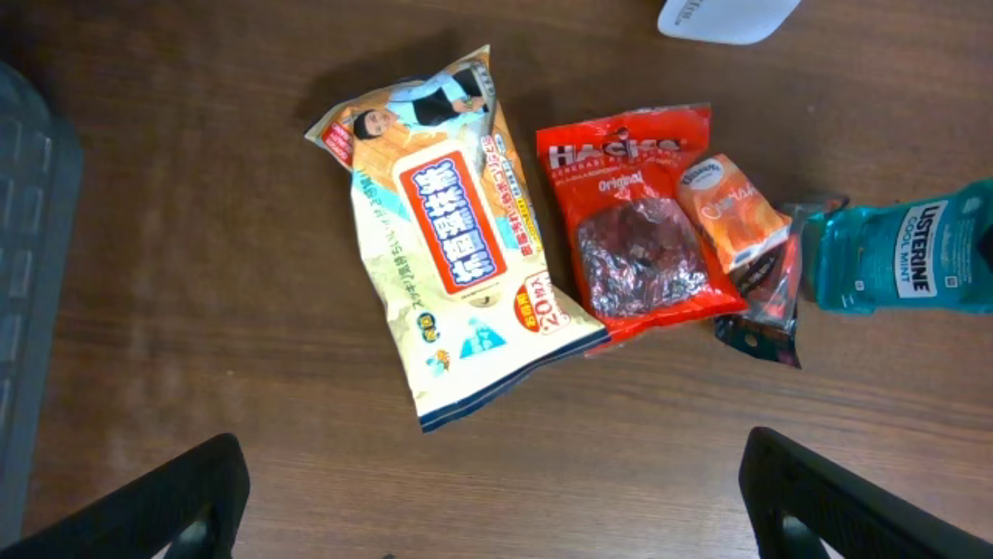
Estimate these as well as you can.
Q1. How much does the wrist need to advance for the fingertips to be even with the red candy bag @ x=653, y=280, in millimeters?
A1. It's 223 millimeters.

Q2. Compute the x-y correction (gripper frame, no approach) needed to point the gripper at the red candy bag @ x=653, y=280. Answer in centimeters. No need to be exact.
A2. Move 10 centimeters right and 7 centimeters down.

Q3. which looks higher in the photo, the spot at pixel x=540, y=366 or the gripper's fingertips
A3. The spot at pixel x=540, y=366 is higher in the photo.

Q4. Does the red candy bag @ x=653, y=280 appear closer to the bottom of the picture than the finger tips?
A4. No.

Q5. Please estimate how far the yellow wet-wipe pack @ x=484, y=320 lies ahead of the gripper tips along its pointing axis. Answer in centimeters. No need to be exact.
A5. Something like 21 centimeters.

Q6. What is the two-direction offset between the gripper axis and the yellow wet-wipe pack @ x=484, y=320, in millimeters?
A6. Shift 8 millimeters left and 96 millimeters down.

